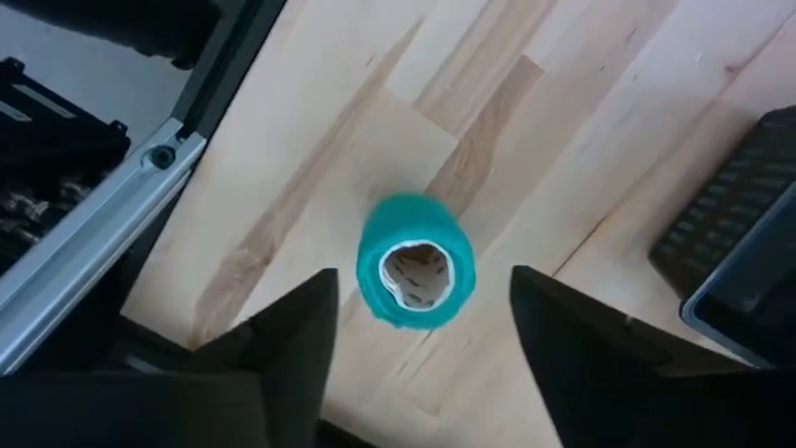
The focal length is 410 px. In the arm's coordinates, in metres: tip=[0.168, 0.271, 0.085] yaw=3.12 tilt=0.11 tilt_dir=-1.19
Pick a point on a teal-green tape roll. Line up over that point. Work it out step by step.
Teal-green tape roll: at (416, 260)
Spot straight below the gripper: (429, 242)
Offset right in the image ~ -0.006 m
Offset up in the image ~ -0.023 m
Image right, in the arm's axes = (cos(yaw), sin(yaw)) = (cos(3.12), sin(3.12)) = (-1.000, 0.022)
Image up, in the arm's axes = (-sin(yaw), cos(yaw)) = (-0.022, -1.000)
Move = offset right * image right + offset up * image up = -0.006 * (-1.000, 0.022) + (-0.023) * (-0.022, -1.000) = (0.007, 0.023) m
New position = tip + move = (0.168, 0.271) + (0.007, 0.023) = (0.175, 0.294) m
Distance to move = sqrt(0.007**2 + 0.023**2) = 0.024 m
Lined up before moving (within 0.02 m)? 0.024 >= 0.02, so no
